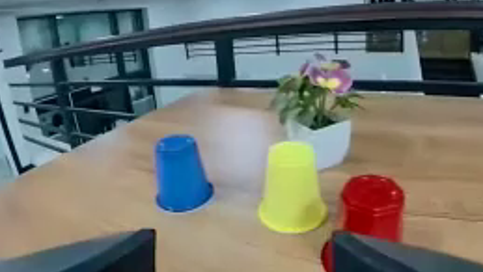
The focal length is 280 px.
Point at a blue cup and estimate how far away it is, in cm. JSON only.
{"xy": [183, 189], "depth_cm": 31.6}
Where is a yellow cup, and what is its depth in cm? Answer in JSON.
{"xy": [289, 209], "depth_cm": 26.7}
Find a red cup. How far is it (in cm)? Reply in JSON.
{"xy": [373, 198], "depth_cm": 19.1}
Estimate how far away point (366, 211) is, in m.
0.18
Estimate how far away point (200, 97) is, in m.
0.81
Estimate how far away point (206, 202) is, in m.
0.33
